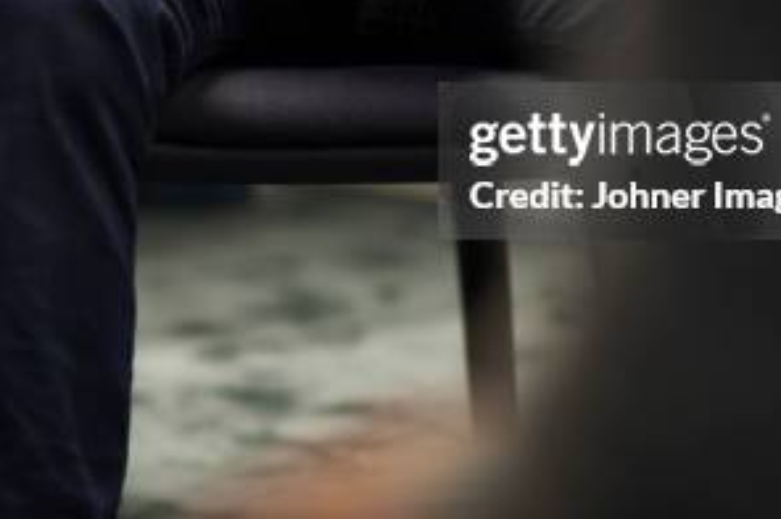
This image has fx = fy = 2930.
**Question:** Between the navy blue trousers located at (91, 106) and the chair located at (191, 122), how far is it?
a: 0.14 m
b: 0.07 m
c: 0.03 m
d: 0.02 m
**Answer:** a

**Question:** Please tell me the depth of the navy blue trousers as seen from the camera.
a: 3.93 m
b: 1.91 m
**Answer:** b

